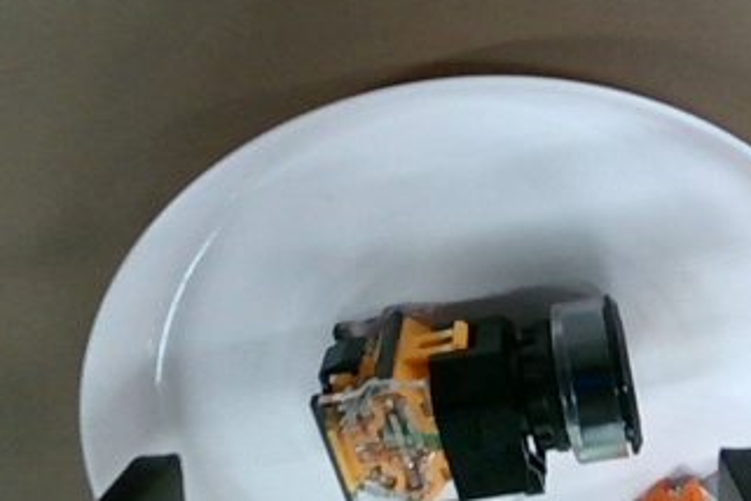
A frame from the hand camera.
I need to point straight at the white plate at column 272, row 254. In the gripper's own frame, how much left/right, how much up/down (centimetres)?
Go 4.2 centimetres to the left and 2.9 centimetres up.
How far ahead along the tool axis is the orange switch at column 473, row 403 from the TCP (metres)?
0.024 metres or so.
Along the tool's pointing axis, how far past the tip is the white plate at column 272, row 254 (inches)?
1.7 inches forward.
